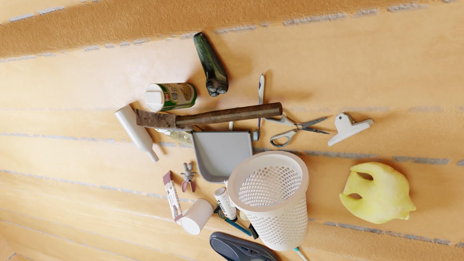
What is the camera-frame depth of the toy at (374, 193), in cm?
75.5
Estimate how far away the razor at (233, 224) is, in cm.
107.0
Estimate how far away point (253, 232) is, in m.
0.945
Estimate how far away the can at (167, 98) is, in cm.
82.5
